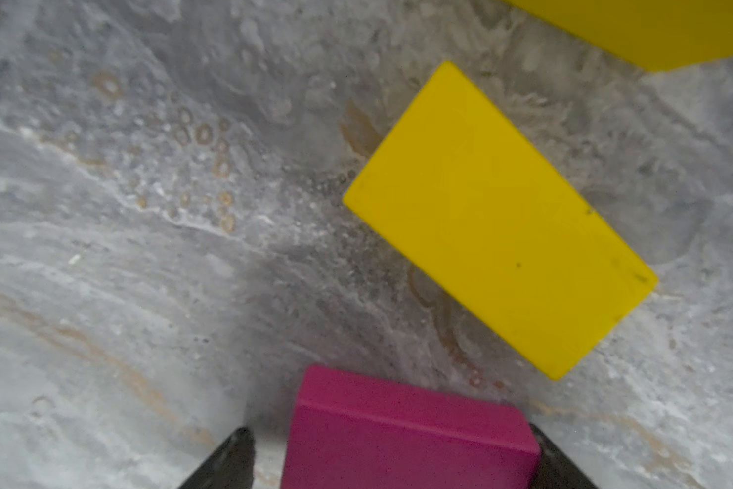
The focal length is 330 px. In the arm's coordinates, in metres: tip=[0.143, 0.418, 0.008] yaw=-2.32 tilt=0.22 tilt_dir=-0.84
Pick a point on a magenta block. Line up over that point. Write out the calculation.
Magenta block: at (406, 459)
Going straight down, the gripper lands at: (392, 446)
Gap right in the picture ≈ 0.004 m
Gap up in the picture ≈ 0.008 m (measured in the arm's xy plane; from this camera angle, the point appears below the landing spot)
Picture right, in the arm's axes = (cos(yaw), sin(yaw)) = (cos(-2.32), sin(-2.32)) = (-0.681, -0.732)
Picture up, in the arm's axes = (-sin(yaw), cos(yaw)) = (0.732, -0.681)
Move = gap right × picture right + gap up × picture up = 0.004 × (-0.681, -0.732) + 0.008 × (0.732, -0.681) = (0.003, -0.008) m
Target = tip + move = (0.143, 0.418) + (0.003, -0.008) = (0.146, 0.410) m
Length of the move = √(0.003² + (-0.008)²) = 0.009 m
Lined up before moving (within 0.02 m)? 0.009 < 0.02, so yes
